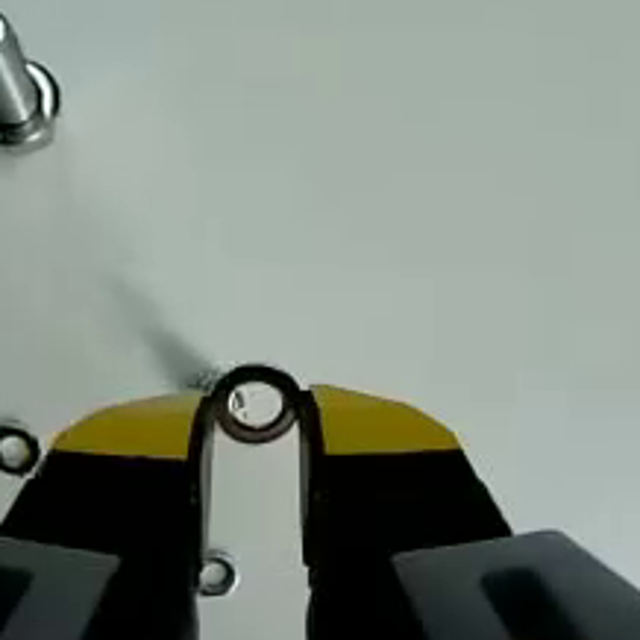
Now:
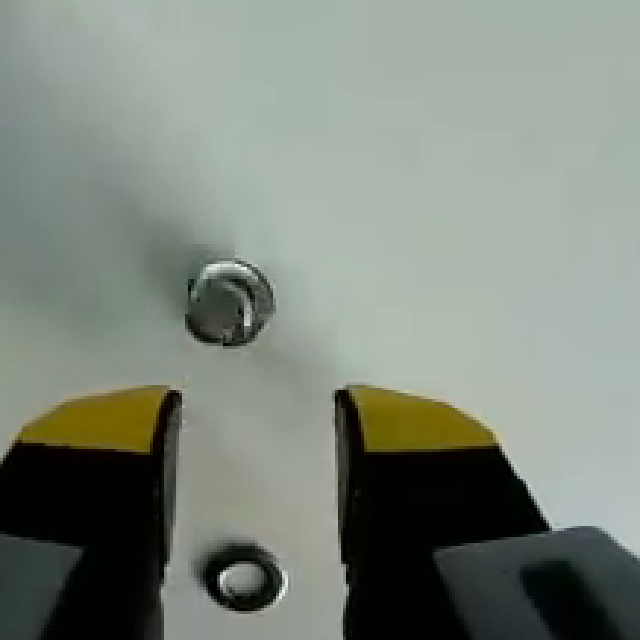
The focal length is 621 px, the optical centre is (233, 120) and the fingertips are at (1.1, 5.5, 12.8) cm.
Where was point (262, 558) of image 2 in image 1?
[225, 559]
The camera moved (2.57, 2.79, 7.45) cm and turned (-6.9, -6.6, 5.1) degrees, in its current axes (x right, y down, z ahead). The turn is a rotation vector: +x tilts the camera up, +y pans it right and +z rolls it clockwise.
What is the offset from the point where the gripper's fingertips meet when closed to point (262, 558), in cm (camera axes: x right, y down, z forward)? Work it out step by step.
Match in image 1: (225, 559)
Lens distortion: too large to triangulate
Depth by eye ≈ 12.2 cm
Right of the camera ≈ 0.7 cm
Down from the camera ≈ 10.5 cm
From the fingertips = (right, down, depth) - fingertips = (0.7, 10.5, 12.2) - (1.1, 5.5, 12.8) = (-0.4, 5.0, -0.6) cm
Between the fingers? no
